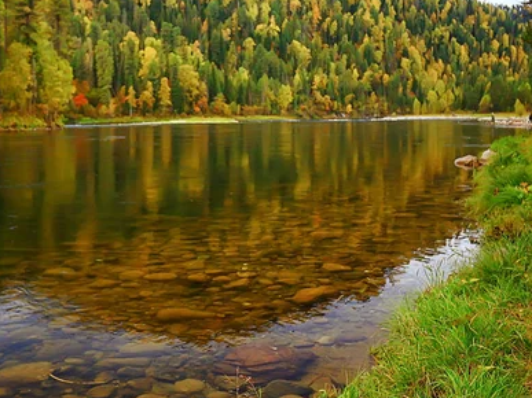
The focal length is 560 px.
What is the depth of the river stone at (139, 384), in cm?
677.7
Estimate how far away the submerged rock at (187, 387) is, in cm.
669.1
